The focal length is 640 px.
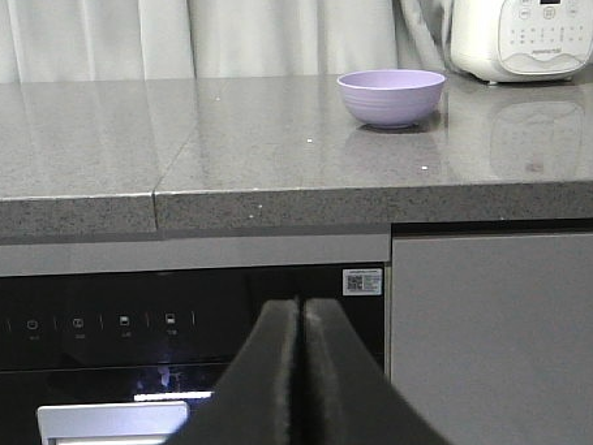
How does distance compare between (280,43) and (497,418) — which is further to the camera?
(280,43)

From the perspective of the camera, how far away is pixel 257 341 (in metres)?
0.10

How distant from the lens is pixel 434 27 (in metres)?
1.20

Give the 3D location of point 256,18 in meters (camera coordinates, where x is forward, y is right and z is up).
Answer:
(1.186, -0.074, 0.375)

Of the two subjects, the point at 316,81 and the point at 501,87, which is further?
the point at 316,81

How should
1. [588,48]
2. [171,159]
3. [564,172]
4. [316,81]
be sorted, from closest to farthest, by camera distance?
1. [564,172]
2. [171,159]
3. [588,48]
4. [316,81]

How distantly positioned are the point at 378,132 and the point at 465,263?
21.9 cm

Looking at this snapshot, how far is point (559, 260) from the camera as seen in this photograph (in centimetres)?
65.7

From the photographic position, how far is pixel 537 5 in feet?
3.15

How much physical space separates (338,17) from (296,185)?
2.171ft

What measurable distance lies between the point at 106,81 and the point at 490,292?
2.751 feet

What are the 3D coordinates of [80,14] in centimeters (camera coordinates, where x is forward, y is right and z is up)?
(119.2, -39.6, 38.2)

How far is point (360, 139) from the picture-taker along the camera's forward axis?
76.7cm

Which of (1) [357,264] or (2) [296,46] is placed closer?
(1) [357,264]

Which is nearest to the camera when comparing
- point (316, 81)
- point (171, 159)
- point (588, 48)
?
point (171, 159)

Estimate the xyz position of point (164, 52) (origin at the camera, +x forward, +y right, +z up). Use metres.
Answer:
(1.199, -0.243, 0.315)

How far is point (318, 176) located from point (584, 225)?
266mm

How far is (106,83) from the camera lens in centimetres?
119.3

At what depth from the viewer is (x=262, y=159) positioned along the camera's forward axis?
710mm

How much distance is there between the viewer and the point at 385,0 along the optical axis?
1.16 m

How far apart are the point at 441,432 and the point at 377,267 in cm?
21.6

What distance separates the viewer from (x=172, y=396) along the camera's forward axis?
72.8 cm

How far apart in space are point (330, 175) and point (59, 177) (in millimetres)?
278
